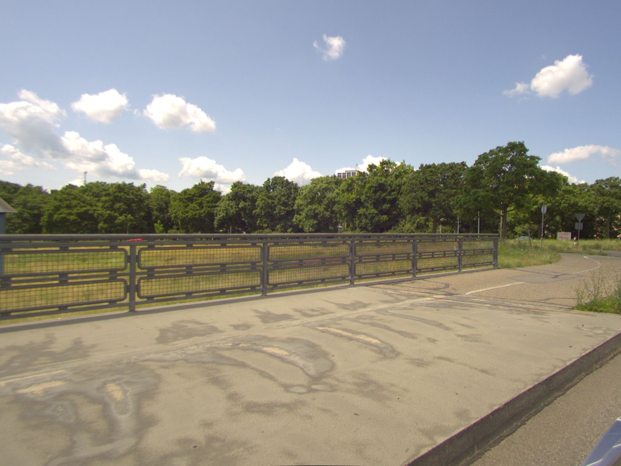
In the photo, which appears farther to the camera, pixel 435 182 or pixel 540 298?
pixel 435 182

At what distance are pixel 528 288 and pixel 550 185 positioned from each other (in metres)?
33.8

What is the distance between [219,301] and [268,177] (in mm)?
58676

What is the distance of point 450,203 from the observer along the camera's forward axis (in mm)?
47453

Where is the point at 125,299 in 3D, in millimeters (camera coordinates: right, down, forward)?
(-13911, 4806, 29402)

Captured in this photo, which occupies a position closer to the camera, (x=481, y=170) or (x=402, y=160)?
(x=481, y=170)

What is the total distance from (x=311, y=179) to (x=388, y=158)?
57.2ft

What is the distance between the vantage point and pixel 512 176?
35465mm

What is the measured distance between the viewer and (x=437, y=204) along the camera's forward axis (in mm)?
46095

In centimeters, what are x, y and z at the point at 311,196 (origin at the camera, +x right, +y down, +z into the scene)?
(28, -598, 6499)

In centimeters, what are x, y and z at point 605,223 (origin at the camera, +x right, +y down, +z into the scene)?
(5811, -179, 7453)

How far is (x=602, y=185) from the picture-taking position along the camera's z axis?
221 feet

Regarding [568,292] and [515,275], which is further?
[515,275]

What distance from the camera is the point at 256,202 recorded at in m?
76.0

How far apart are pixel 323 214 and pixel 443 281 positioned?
2151 inches

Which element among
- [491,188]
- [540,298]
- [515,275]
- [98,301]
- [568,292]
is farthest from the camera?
[491,188]

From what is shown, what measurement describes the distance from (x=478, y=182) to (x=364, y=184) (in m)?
21.1

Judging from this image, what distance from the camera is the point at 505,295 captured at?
736 centimetres

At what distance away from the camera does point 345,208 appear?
57.1m

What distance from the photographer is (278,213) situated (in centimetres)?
7420

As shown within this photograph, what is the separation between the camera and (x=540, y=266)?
13.0 metres

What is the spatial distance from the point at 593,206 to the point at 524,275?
238ft

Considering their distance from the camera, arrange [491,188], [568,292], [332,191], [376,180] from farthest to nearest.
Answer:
[332,191] > [376,180] > [491,188] > [568,292]
